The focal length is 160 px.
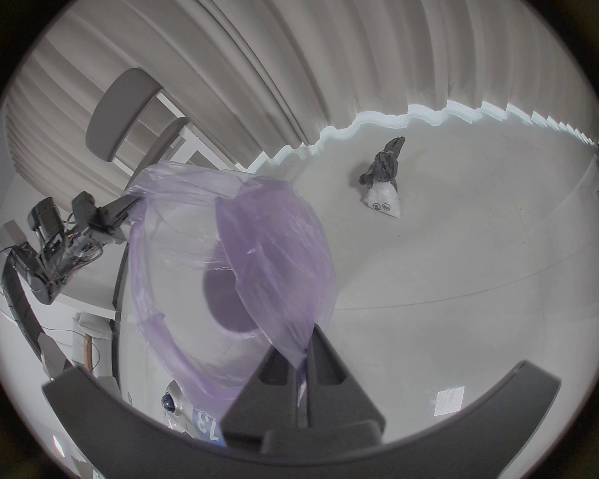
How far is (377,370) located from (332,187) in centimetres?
55.5

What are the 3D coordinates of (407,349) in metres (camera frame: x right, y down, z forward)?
(0.248, 0.247, 0.279)

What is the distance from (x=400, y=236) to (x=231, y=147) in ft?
2.740

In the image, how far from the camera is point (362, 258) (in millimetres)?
413

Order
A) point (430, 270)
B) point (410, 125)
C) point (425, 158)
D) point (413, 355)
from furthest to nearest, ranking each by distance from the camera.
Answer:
point (410, 125) > point (425, 158) > point (430, 270) > point (413, 355)

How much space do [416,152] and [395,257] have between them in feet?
1.276

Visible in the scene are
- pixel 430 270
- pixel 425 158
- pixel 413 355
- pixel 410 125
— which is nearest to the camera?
pixel 413 355

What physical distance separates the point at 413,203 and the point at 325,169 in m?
0.347

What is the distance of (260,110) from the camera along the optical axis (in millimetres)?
569

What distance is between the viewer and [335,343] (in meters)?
0.358

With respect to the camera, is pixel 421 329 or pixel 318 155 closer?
pixel 421 329

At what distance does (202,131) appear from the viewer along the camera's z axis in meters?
0.600

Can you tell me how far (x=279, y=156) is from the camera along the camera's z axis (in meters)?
0.773

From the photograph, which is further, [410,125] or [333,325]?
[410,125]

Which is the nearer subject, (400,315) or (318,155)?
(400,315)

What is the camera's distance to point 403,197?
417mm

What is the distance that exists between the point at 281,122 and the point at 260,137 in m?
0.148

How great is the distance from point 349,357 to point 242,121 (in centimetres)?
91.2

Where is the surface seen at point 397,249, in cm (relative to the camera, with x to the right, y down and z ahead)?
(25.6, 2.3, 37.9)

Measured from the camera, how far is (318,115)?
0.581 m

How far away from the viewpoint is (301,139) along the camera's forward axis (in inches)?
25.19

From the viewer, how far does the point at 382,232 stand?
412 mm

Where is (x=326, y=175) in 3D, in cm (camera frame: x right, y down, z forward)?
(10.4, -24.6, 57.9)
